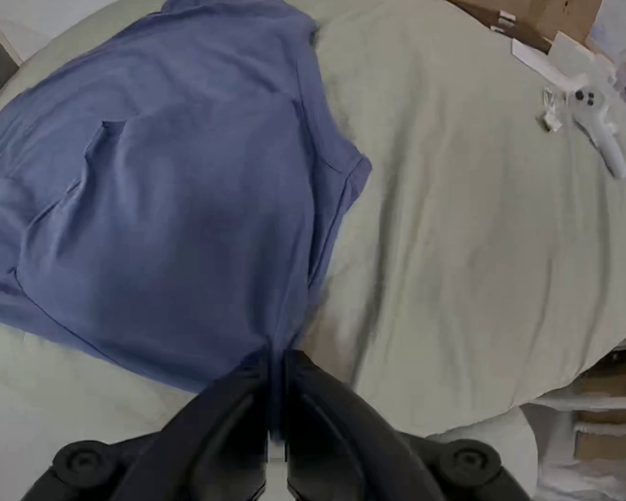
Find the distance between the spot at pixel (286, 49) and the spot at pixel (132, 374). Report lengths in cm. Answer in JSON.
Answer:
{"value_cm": 26.9}
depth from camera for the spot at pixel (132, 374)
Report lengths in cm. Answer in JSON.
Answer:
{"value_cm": 11.3}
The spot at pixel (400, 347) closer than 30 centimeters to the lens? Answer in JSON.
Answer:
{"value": true}
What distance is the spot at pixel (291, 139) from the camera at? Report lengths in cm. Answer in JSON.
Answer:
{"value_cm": 15.7}
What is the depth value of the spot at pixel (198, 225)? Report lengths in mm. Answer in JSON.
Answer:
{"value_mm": 140}
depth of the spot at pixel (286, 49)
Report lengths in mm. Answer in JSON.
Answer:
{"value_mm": 188}
